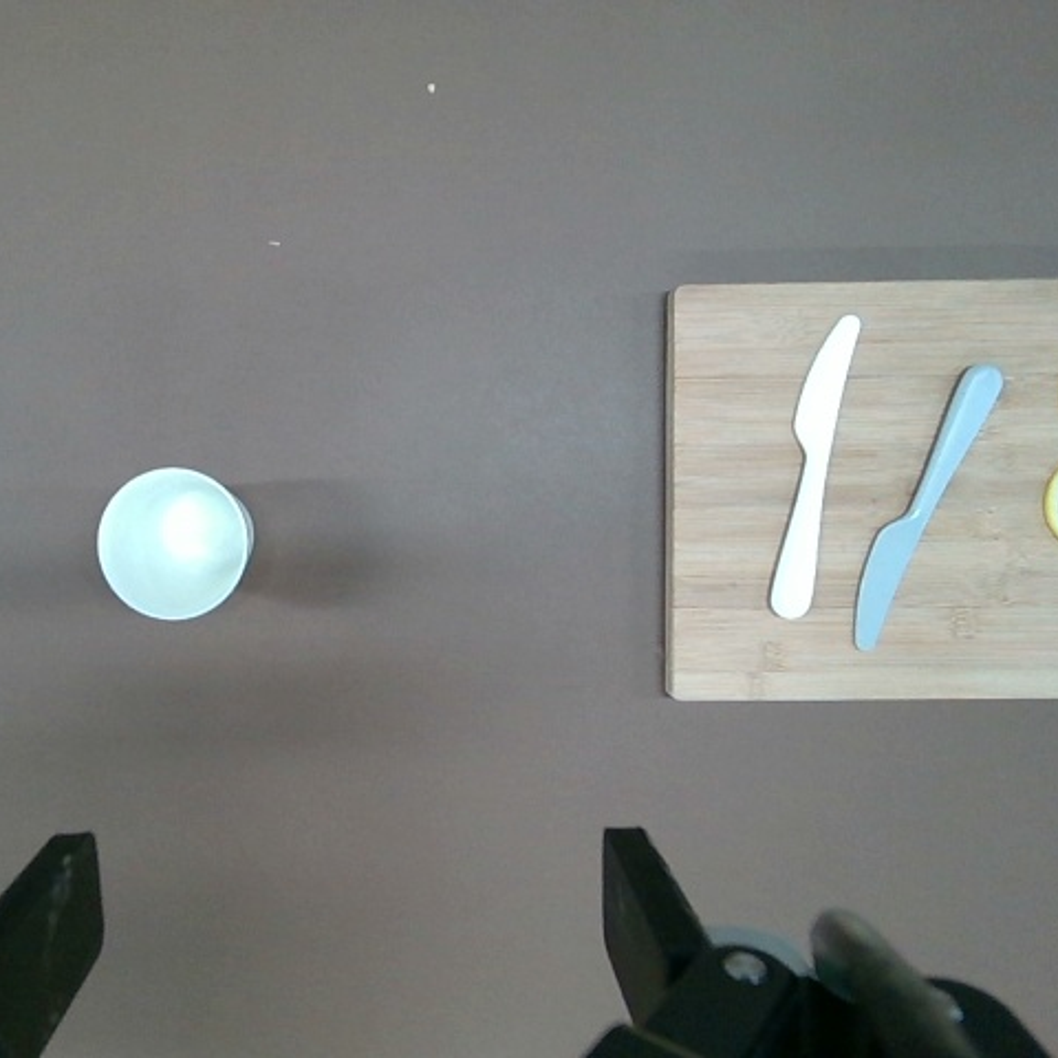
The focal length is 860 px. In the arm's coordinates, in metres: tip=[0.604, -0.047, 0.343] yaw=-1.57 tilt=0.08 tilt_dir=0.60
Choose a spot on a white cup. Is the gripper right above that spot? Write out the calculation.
White cup: pixel (173, 530)
Where the gripper would land: (410, 605)
Gap right in the picture ≈ -0.139 m
Gap up in the picture ≈ 0.046 m
Picture right, in the arm's axes = (cos(yaw), sin(yaw)) = (cos(-1.57), sin(-1.57)) = (0.001, -1.000)
Picture up, in the arm's axes = (-sin(yaw), cos(yaw)) = (1.000, 0.001)
Move = gap right * picture right + gap up * picture up = -0.139 * (0.001, -1.000) + 0.046 * (1.000, 0.001) = (0.046, 0.139) m
Goal = tip + move = (0.604, -0.047) + (0.046, 0.139) = (0.650, 0.092) m
Length of the move = sqrt(0.046^2 + 0.139^2) = 0.146 m
Lined up (within 0.02 m)? 0.146 >= 0.02, so no
